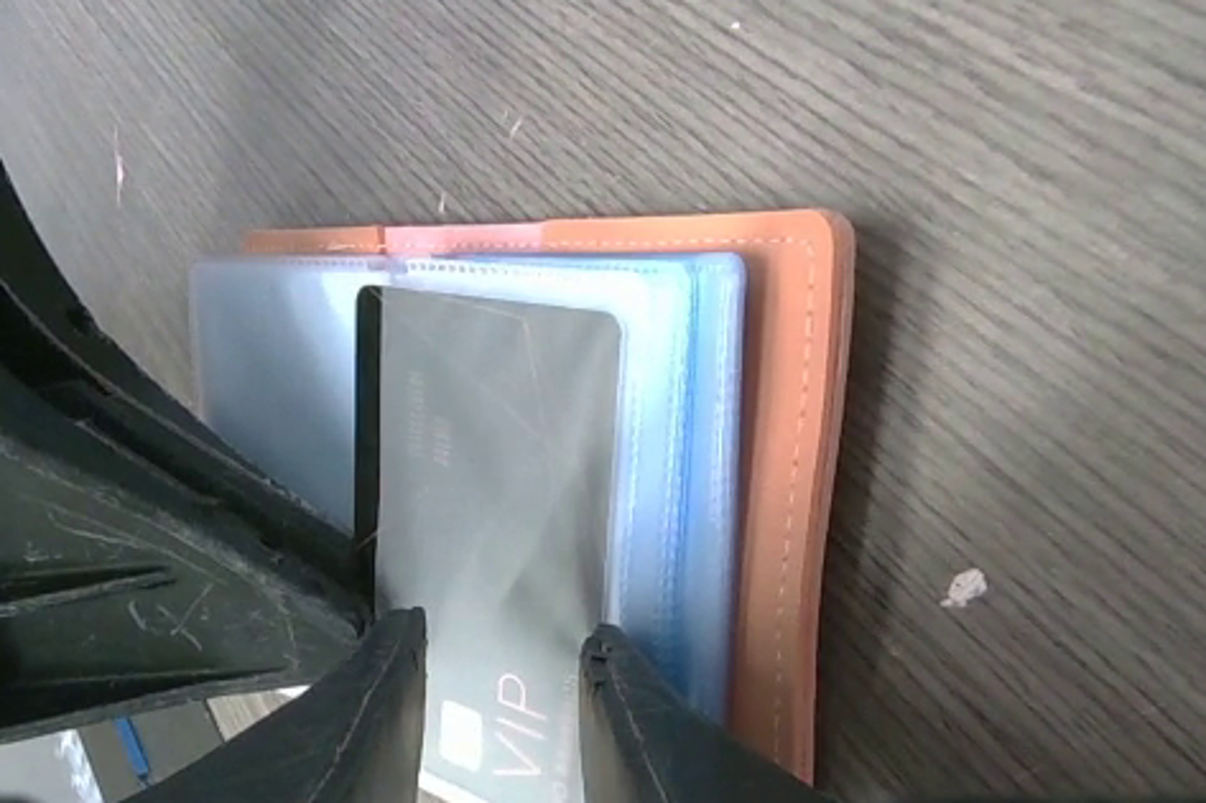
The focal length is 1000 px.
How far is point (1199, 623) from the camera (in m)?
0.097
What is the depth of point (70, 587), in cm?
16.7
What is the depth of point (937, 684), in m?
0.118
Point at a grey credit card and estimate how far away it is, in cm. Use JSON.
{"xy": [483, 396], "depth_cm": 15.5}
